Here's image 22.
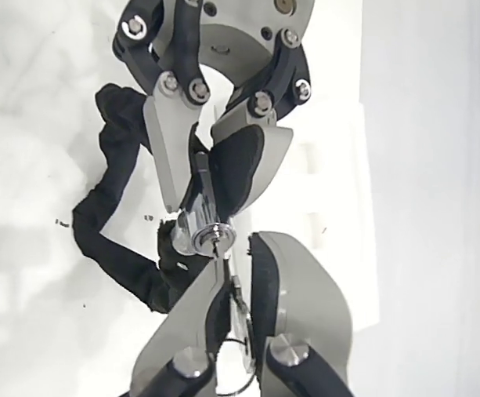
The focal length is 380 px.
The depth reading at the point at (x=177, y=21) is 6.2 inches.
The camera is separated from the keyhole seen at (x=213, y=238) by 6.5 inches.
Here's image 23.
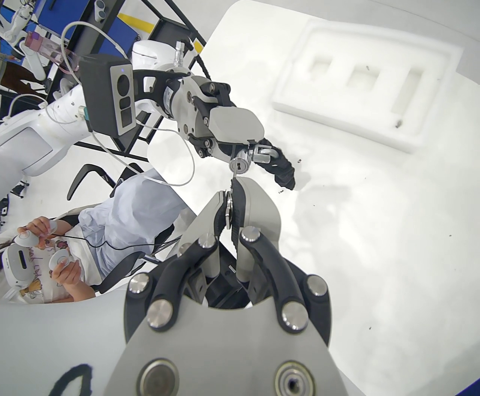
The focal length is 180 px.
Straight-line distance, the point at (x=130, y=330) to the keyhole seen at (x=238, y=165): 5.2 inches.
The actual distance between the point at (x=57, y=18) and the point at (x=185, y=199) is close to 75.2 inches.
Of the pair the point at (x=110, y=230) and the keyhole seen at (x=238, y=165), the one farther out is the point at (x=110, y=230).
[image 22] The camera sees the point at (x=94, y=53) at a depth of 15.1 inches.
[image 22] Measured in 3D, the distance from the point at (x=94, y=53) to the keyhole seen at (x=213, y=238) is 11.7 inches.
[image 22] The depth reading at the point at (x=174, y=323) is 3.9 inches.
